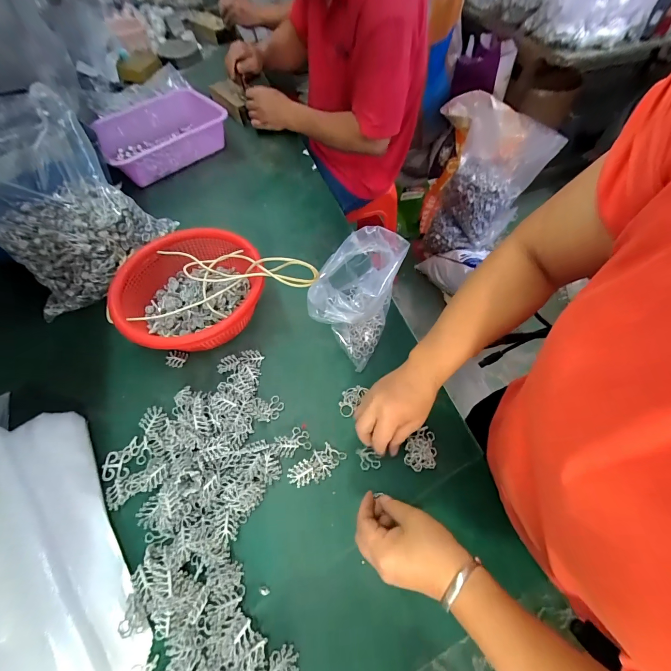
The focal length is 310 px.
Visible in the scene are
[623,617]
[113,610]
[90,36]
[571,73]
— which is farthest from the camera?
[571,73]

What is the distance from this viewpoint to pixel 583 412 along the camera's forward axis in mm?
198

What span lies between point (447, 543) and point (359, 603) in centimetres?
14.0

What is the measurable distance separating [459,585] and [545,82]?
1.715 metres

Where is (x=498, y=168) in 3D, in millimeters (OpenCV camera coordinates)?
(604, -620, 1147)

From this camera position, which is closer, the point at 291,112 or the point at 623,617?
the point at 623,617

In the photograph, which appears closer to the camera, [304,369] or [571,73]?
[304,369]

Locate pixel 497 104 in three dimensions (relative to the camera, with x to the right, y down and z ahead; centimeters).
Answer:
(57.6, -81.9, 109.7)

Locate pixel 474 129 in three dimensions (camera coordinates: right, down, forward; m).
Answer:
(0.502, -0.743, 1.120)

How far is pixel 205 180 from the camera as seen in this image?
0.743m

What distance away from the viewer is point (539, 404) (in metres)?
0.243

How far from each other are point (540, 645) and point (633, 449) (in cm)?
16.8

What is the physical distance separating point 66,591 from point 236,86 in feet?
3.554

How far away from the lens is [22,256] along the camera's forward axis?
488 millimetres

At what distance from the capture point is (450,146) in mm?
1342

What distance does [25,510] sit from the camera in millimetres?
354

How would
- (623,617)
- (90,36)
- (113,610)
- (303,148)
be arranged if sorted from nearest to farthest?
(623,617)
(113,610)
(303,148)
(90,36)

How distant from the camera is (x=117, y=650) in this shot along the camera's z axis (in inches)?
11.89

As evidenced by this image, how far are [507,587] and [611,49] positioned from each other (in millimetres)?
1505

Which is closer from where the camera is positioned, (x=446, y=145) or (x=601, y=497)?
(x=601, y=497)

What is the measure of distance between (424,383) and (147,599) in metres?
0.386

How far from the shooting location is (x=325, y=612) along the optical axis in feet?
1.106

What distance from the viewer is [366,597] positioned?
343mm
